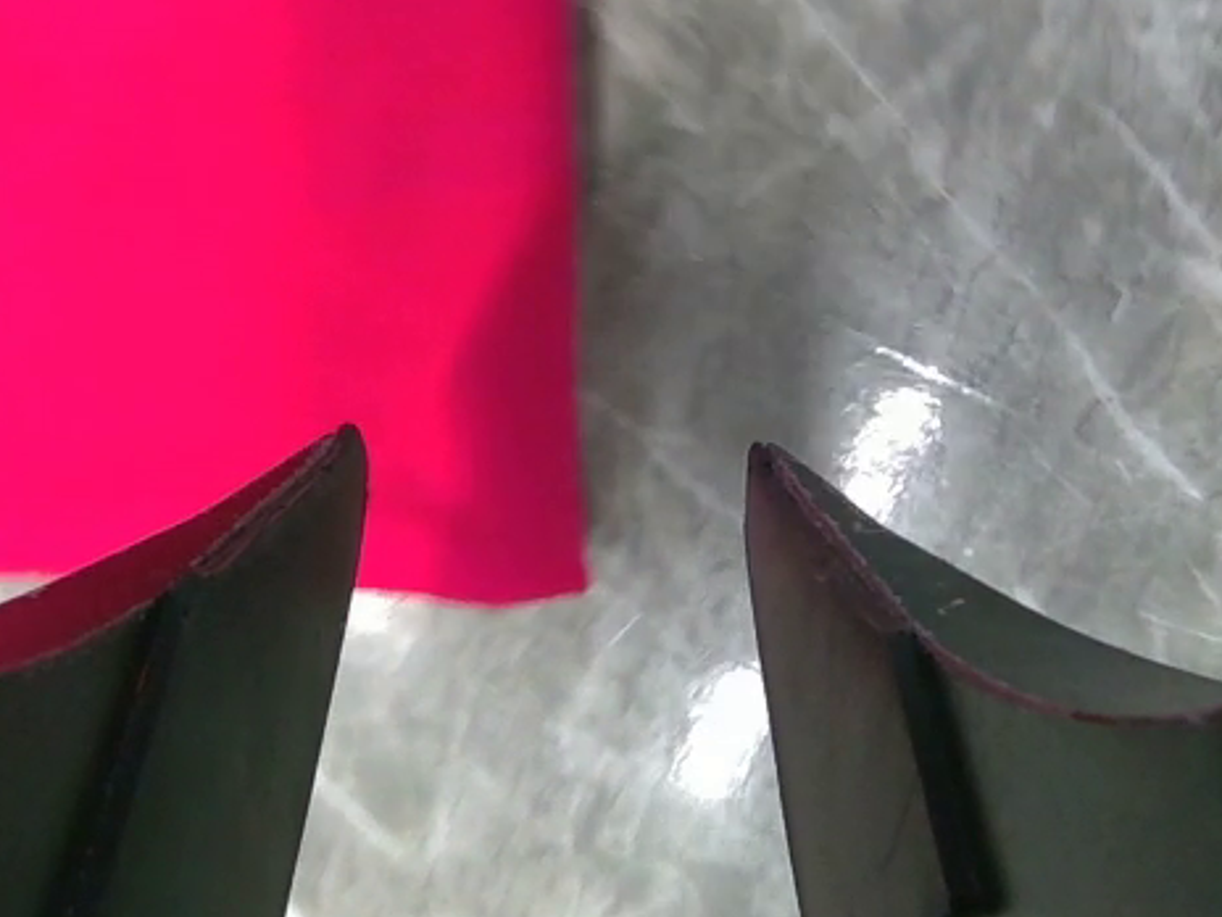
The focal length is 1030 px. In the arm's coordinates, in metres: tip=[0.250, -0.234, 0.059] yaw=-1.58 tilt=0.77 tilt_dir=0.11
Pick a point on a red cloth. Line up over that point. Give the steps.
Red cloth: at (167, 51)
Where the gripper would land: (597, 402)
Error right in the picture ≈ -0.083 m
Error up in the picture ≈ 0.067 m
Picture right, in the arm's axes = (cos(yaw), sin(yaw)) = (cos(-1.58), sin(-1.58)) = (-0.009, -1.000)
Picture up, in the arm's axes = (-sin(yaw), cos(yaw)) = (1.000, -0.009)
Move = error right · picture right + error up · picture up = -0.083 · (-0.009, -1.000) + 0.067 · (1.000, -0.009) = (0.068, 0.082) m
New position = tip + move = (0.250, -0.234) + (0.068, 0.082) = (0.318, -0.152) m
Length of the move = √(0.068² + 0.082²) = 0.107 m
Lined up before moving (within 0.02 m)? 0.107 ≥ 0.02, so no
